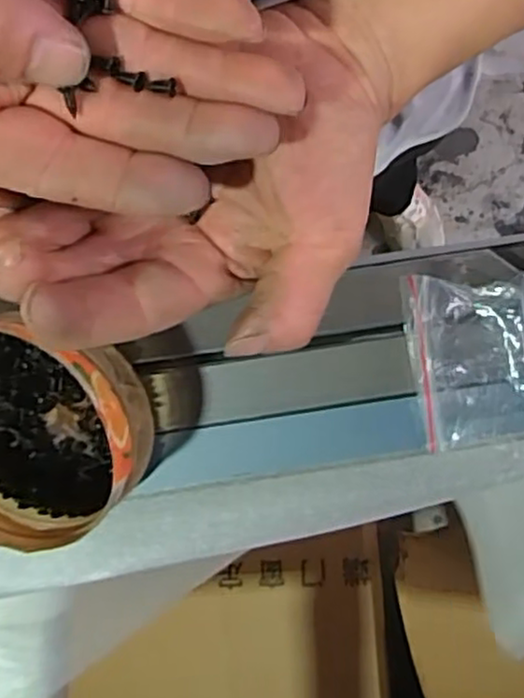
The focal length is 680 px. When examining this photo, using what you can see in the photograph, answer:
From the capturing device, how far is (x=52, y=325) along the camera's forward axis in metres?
0.198

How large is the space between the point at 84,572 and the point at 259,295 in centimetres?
26.3

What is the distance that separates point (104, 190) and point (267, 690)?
1134 mm

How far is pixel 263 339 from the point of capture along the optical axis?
225 mm

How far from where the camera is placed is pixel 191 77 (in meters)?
0.197

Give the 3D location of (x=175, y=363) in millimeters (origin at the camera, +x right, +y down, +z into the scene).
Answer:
(-48, 4, 405)

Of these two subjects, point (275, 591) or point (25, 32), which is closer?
point (25, 32)

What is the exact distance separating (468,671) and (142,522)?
772mm

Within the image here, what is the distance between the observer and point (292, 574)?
1.171 metres

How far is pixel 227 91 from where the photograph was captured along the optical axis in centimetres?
19.7

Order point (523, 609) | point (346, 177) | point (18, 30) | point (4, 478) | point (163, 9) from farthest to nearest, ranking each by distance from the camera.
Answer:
point (523, 609), point (4, 478), point (346, 177), point (163, 9), point (18, 30)

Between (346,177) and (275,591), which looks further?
(275,591)

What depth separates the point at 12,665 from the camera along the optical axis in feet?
1.728

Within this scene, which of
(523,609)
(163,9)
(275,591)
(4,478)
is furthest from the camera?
(275,591)

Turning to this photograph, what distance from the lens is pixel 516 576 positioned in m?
0.590

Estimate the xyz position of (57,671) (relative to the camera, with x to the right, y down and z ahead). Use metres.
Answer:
(-0.136, 0.212, 0.536)

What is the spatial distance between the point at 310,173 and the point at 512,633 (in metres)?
0.506

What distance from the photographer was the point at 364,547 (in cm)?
112.6

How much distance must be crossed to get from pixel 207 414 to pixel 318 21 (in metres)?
0.234

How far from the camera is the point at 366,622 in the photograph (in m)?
1.127

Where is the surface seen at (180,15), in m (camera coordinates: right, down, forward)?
(-0.025, -0.100, 0.191)

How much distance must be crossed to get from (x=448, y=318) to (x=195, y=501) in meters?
0.186
